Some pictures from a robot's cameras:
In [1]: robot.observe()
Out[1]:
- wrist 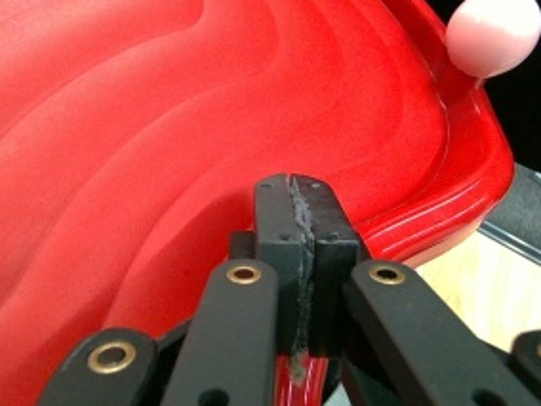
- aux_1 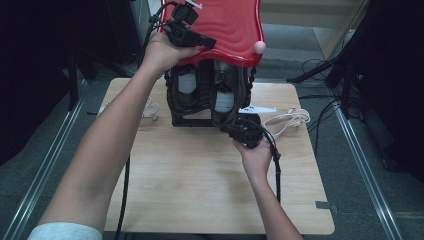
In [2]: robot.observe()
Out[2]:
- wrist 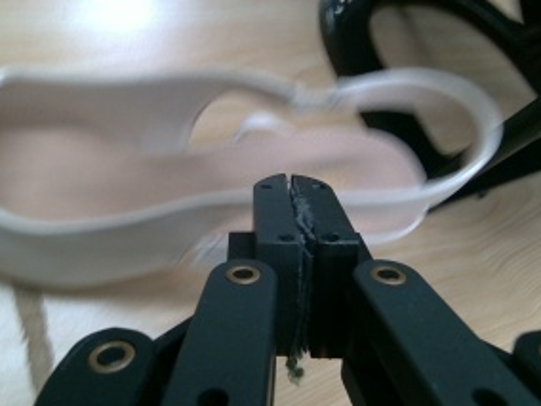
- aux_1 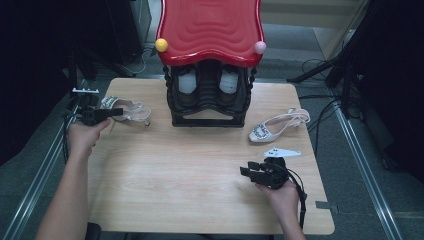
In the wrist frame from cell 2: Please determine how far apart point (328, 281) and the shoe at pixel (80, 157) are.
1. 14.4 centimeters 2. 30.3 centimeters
1.
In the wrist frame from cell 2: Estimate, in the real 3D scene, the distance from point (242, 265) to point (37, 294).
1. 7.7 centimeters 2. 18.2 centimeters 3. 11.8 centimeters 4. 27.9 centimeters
3.
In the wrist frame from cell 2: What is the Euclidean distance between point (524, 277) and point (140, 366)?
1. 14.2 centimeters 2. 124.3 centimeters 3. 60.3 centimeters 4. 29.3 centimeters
4.
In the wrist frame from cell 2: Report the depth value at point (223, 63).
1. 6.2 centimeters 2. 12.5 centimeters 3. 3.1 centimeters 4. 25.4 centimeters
4.
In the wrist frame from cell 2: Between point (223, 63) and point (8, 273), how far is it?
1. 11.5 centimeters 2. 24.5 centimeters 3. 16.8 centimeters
3.
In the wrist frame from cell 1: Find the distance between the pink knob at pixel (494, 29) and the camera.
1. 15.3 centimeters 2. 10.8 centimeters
1.
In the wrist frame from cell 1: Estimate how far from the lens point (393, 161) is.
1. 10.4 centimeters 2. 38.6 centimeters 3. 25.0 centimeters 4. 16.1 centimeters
4.
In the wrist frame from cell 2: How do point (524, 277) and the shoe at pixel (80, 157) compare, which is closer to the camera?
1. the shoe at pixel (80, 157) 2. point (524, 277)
1.
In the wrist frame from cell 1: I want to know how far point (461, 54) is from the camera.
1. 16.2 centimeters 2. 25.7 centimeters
1.
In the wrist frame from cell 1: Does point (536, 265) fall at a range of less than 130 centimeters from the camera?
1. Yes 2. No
1.
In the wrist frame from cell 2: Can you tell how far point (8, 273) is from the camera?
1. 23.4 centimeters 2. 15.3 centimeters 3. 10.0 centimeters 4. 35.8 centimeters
2.
